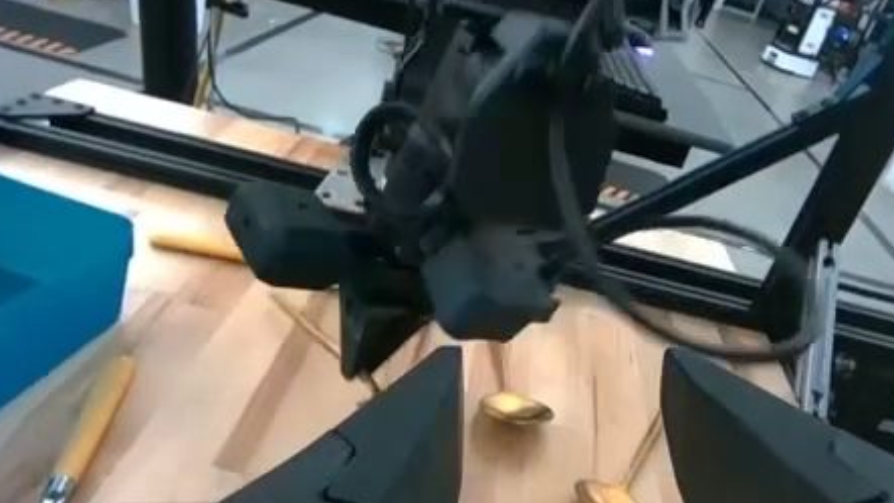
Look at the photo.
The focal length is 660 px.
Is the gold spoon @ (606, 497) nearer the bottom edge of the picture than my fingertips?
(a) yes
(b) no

a

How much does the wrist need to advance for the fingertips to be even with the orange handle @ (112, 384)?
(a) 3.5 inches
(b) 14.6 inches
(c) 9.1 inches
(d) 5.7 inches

c

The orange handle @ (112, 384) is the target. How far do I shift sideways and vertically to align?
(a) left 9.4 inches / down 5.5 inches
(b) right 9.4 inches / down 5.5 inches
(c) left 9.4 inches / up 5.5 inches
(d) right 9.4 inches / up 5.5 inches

a

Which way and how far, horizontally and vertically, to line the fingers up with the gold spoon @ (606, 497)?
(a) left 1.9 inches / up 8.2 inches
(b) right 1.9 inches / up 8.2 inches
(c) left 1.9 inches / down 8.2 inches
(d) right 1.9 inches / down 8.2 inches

d

